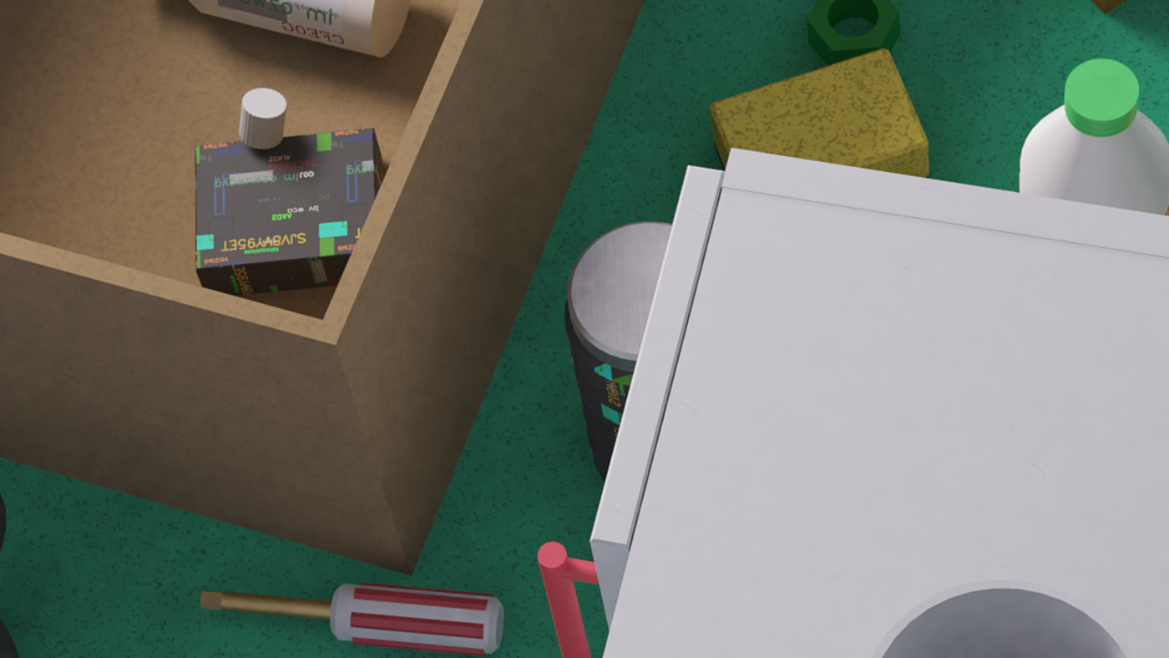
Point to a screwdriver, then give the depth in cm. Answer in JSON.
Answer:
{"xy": [387, 615], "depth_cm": 152.2}

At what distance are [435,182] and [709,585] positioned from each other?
0.293 metres

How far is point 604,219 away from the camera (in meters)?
1.638

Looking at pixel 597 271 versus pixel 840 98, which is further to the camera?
pixel 840 98

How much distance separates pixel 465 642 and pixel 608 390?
0.458 feet

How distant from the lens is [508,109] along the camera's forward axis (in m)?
1.516

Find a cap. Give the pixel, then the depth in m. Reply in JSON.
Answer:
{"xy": [262, 118], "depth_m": 1.618}

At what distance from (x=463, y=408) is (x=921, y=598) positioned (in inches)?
16.20

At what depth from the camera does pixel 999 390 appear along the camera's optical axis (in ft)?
4.055

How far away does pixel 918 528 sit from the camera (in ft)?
3.981

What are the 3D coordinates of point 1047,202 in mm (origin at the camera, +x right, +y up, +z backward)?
(170, 46, -1271)

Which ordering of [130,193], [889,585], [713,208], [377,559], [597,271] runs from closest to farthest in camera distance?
1. [889,585]
2. [713,208]
3. [597,271]
4. [377,559]
5. [130,193]

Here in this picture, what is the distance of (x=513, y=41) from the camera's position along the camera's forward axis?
1.495 metres

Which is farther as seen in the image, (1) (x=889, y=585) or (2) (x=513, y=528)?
(2) (x=513, y=528)

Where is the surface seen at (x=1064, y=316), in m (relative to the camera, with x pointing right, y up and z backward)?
(0.173, 0.005, -1.248)

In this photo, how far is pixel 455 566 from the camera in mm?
1558

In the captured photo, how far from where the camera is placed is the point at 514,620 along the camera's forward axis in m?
1.543

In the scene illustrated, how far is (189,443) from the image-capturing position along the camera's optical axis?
1511mm

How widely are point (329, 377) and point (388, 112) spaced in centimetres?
30.6
